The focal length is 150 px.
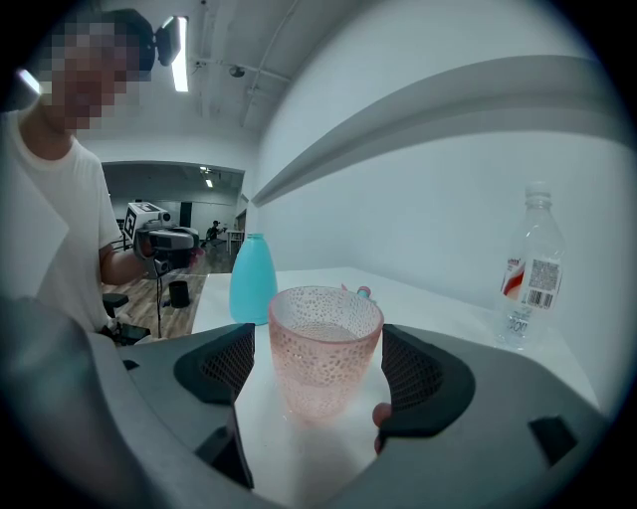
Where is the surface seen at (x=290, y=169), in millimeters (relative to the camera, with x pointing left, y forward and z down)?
(245, 1318, -785)

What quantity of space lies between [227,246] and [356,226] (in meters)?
4.652

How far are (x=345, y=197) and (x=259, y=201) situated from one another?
2.579 metres

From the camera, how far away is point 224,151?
2.605 meters

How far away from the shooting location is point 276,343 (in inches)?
3.11

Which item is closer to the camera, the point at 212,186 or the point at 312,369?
the point at 312,369

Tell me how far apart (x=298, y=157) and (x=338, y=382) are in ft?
4.245

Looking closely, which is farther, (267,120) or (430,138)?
(267,120)

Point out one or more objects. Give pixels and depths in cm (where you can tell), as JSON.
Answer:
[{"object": "teal container", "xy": [253, 278], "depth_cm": 20.5}, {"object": "cup", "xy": [325, 346], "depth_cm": 6.4}, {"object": "water bottle", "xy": [528, 267]}]

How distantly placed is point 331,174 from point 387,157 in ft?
1.420

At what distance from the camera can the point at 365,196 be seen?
714 millimetres

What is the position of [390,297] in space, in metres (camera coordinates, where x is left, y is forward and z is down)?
(-0.199, 0.368, 0.123)

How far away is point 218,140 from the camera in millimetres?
2467

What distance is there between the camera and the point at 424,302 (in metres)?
0.336

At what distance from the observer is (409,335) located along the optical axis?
0.206 ft

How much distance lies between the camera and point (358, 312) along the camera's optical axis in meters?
0.110

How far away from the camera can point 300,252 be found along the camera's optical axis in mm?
1342

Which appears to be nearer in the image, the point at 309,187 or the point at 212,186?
the point at 309,187
